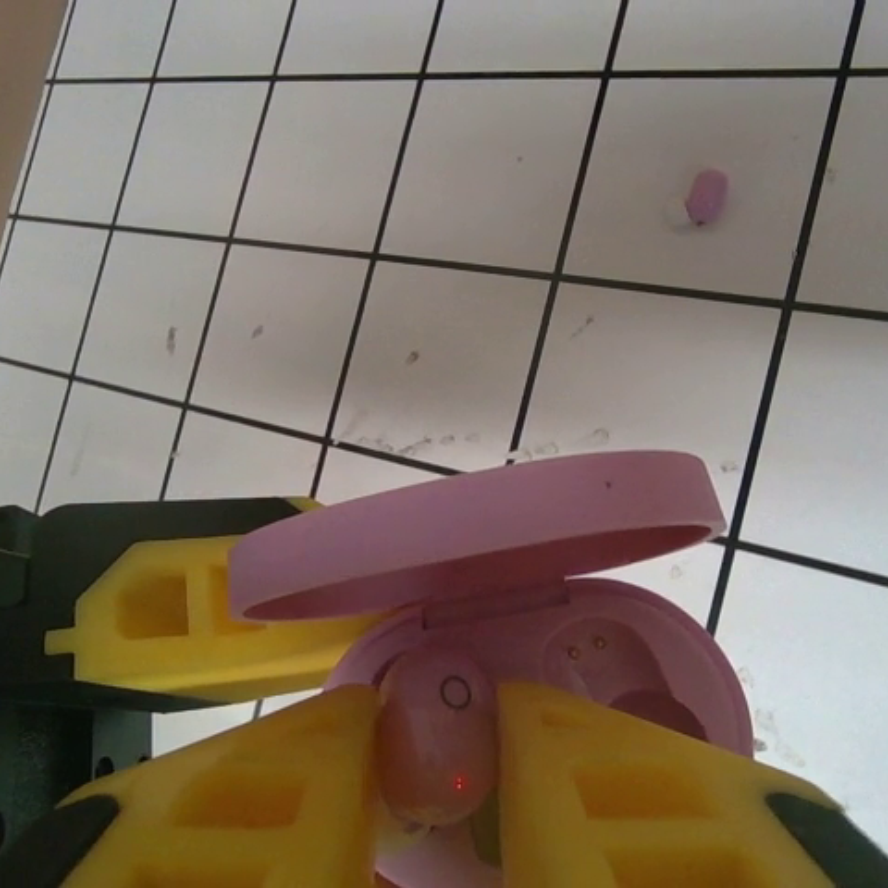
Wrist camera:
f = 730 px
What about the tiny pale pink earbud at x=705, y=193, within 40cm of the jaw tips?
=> Yes.
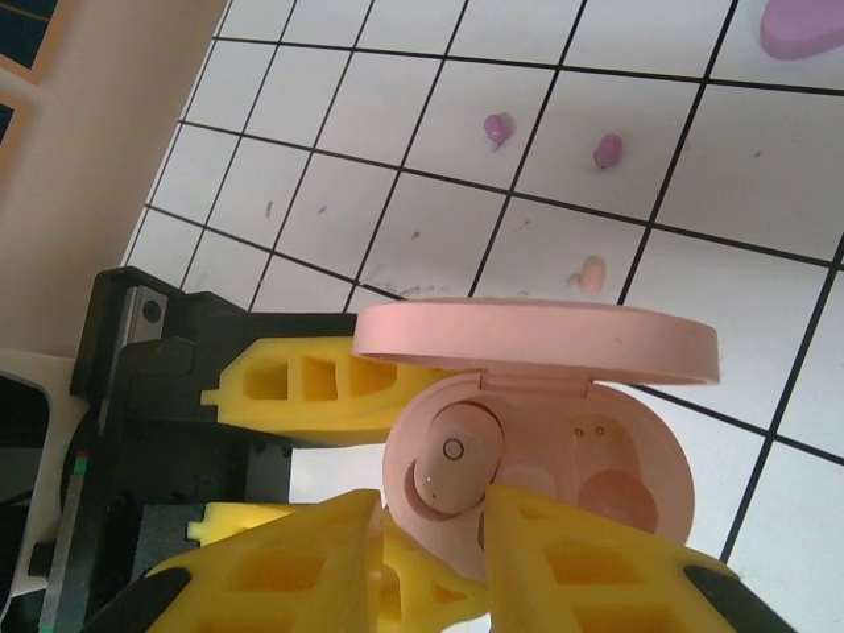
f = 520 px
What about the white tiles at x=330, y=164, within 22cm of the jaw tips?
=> No.
